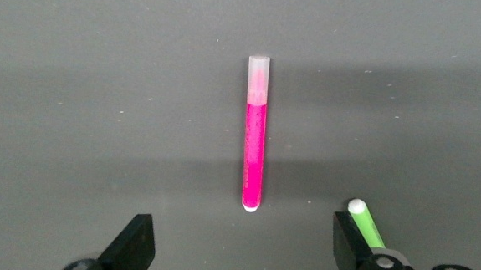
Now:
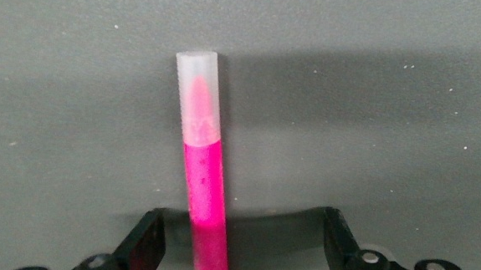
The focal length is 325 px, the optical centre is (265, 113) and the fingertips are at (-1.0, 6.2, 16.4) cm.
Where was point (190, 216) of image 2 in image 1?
[245, 148]
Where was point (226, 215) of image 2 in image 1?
[264, 155]
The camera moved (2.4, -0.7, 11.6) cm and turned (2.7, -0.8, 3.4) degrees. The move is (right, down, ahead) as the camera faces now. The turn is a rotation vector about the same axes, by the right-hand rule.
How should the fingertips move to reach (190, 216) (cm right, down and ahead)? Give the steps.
Same point in image 1: (245, 148)
Lens distortion: small
Corrected for the turn = (245, 148) rotated by (-2.7, 0.8, -3.4) degrees = (252, 165)
Parallax in x = 252 - 190 = 62 px
Pixels from centre = 252 - 265 = -13 px
Depth = (focal length × move right - pixels from centre × move ahead) / parallax = (325 × 2.4 - (-13) × 11.6) / 62 = (780 - (-150.8)) / 62 = 930.8 / 62 = 15.0 cm
Right of the camera = (x - centre x) × depth / focal length = (190 - 265) × 15.0 / 325 = -3.5 cm
Down from the camera = (y - centre y) × depth / focal length = (216 - 113) × 15.0 / 325 = 4.8 cm
Offset = (right, down, depth) - fingertips = (-3.5, 4.8, 15.0) - (-1.0, 6.2, 16.4) = (-2.5, -1.4, -1.4) cm
Would closing now pinch that exact spot? maybe
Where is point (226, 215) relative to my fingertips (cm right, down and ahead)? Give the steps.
Same point in image 1: (264, 155)
Lens distortion: small
Corrected for the turn = (264, 155) rotated by (-2.7, 0.8, -3.4) degrees = (272, 171)
Parallax in x = 272 - 226 = 46 px
Pixels from centre = 272 - 265 = 7 px
Depth = (focal length × move right - pixels from centre × move ahead) / parallax = (325 × 2.4 - 7 × 11.6) / 46 = (780 - 81.2) / 46 = 698.8 / 46 = 15.2 cm
Right of the camera = (x - centre x) × depth / focal length = (226 - 265) × 15.2 / 325 = -1.8 cm
Down from the camera = (y - centre y) × depth / focal length = (215 - 113) × 15.2 / 325 = 4.8 cm
Offset = (right, down, depth) - fingertips = (-1.8, 4.8, 15.2) - (-1.0, 6.2, 16.4) = (-0.8, -1.4, -1.2) cm
Would closing now pinch that exact spot? maybe
